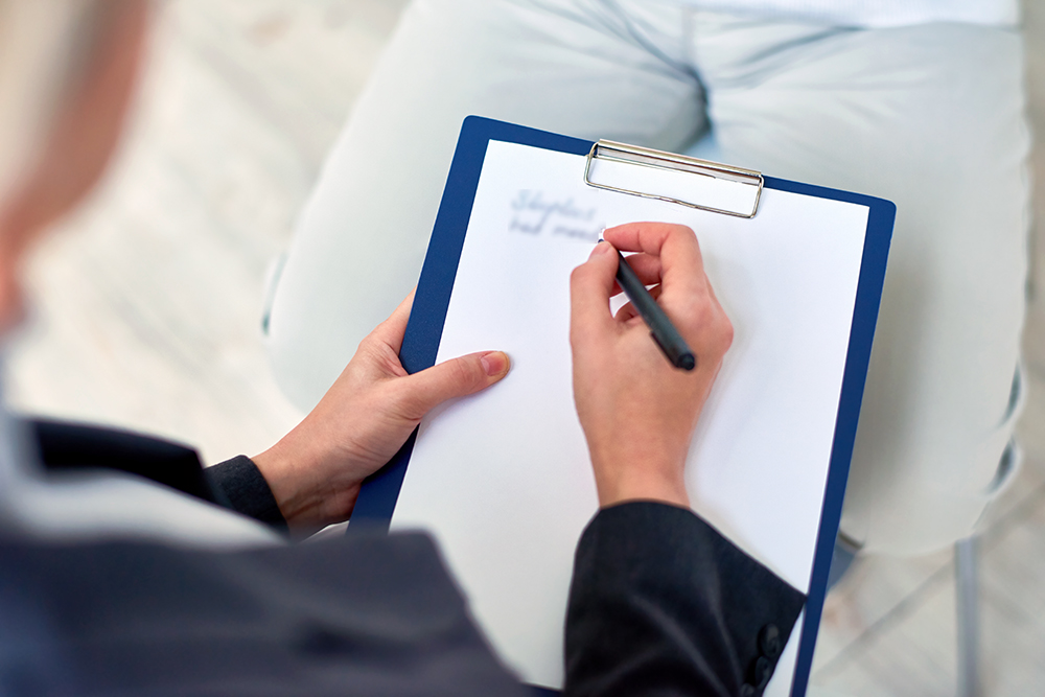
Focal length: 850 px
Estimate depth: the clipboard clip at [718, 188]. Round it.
I'd say 47 cm.
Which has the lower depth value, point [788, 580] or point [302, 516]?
Point [788, 580] is nearer.
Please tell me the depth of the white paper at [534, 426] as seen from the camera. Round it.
Its depth is about 45 cm.
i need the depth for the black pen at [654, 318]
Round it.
42 cm or so.
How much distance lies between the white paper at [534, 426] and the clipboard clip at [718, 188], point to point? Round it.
They're about 17 cm apart.
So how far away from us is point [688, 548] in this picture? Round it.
Roughly 38 cm.
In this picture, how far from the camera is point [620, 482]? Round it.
It's about 41 cm away.
